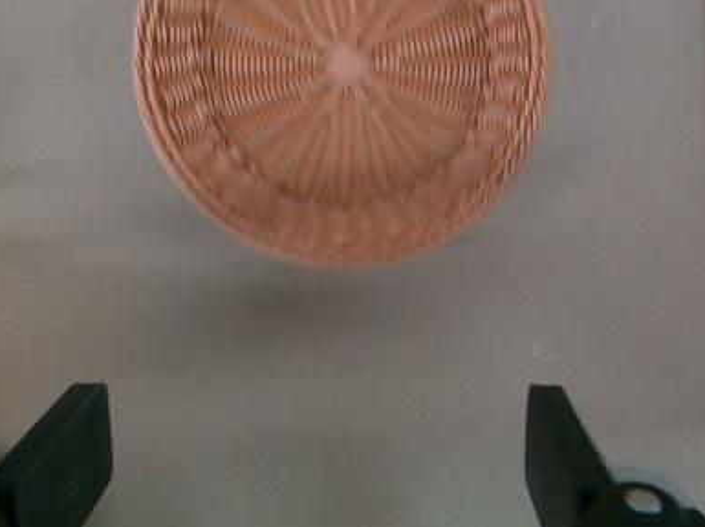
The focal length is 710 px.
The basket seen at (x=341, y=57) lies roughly 402 mm from the fingertips.
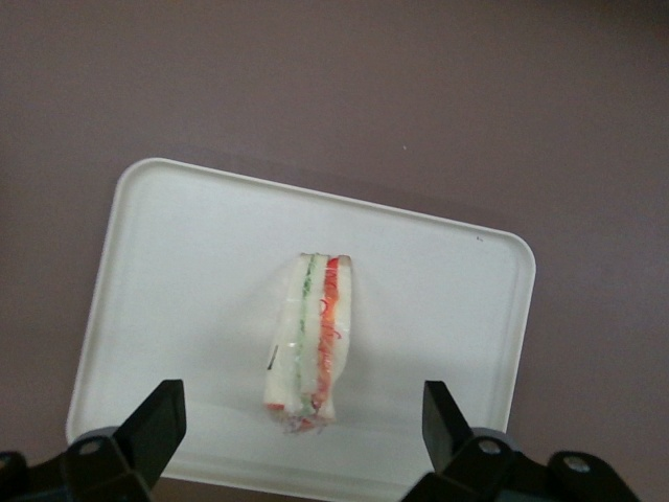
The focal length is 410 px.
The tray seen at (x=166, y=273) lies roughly 235 mm from the fingertips.
